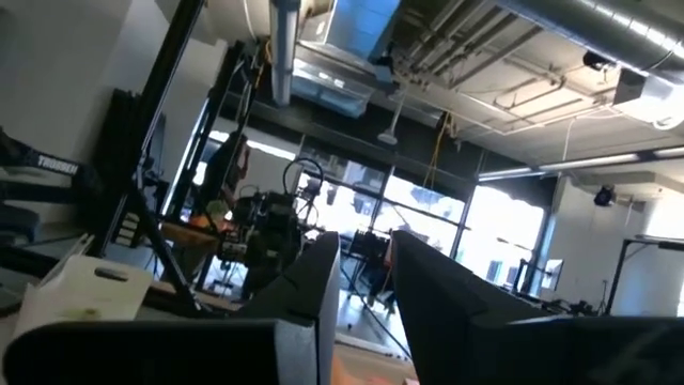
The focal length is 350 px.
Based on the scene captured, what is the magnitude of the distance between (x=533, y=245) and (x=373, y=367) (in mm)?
5077

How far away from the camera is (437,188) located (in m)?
4.891

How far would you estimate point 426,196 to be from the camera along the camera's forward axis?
4.860 m

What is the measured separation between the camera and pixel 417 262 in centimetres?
8.5

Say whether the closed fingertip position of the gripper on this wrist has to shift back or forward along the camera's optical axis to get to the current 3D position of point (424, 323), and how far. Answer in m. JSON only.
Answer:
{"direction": "back", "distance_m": 0.027}

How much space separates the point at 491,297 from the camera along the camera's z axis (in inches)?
2.56

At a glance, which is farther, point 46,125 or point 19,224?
point 46,125

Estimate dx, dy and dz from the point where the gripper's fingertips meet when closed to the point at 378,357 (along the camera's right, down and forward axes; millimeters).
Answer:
(64, 303, 546)

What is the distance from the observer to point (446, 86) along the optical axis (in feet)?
12.695

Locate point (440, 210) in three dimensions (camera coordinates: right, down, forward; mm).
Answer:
(1423, 299, 4863)

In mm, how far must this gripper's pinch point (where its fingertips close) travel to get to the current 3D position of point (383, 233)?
4641

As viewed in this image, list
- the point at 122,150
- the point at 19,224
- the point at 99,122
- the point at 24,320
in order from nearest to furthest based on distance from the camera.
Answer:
the point at 24,320 < the point at 122,150 < the point at 19,224 < the point at 99,122

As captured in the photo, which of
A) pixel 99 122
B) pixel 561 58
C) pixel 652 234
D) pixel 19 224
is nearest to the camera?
pixel 19 224

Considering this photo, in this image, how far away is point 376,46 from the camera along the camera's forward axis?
3.142m

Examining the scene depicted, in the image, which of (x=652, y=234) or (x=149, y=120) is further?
(x=652, y=234)

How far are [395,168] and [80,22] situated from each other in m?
3.870

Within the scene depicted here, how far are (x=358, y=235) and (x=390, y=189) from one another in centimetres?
91.7

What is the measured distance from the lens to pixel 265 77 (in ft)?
14.637

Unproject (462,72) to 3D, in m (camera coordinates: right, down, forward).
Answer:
(1.294, -1.232, 3.634)

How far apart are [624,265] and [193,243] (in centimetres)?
414.1

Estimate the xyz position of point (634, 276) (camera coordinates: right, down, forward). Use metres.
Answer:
(3.003, 0.894, 3.476)

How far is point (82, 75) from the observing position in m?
3.299

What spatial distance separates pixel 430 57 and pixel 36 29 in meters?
3.781

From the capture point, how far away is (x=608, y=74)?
9.969 ft

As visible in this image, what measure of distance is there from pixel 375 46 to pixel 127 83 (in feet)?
8.880

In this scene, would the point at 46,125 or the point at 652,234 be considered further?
the point at 652,234

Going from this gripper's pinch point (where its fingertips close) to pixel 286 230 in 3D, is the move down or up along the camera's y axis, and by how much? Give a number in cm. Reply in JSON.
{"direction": "down", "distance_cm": 5.7}
